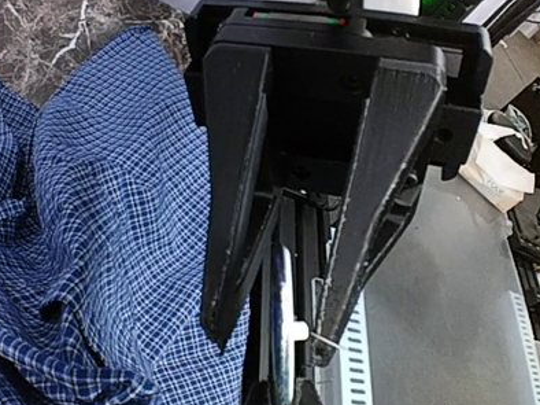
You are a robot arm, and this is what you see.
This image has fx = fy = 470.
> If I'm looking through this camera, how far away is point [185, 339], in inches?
It's 12.9 in away.
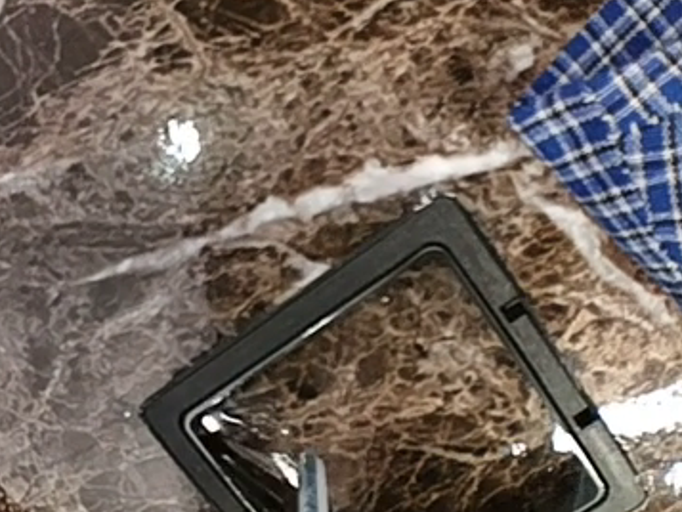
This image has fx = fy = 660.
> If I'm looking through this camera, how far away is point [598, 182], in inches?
It's 3.5 in away.
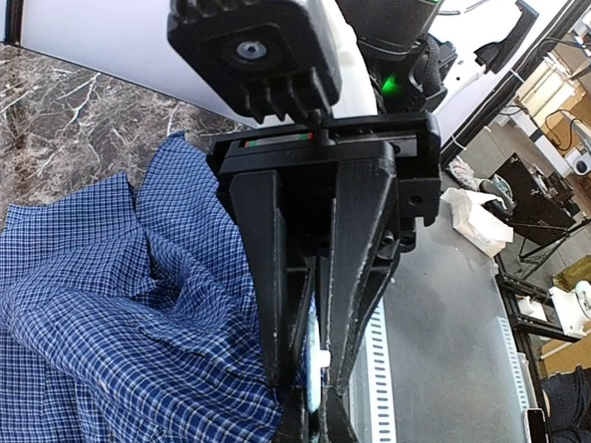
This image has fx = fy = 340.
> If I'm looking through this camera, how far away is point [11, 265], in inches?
It's 10.6 in away.
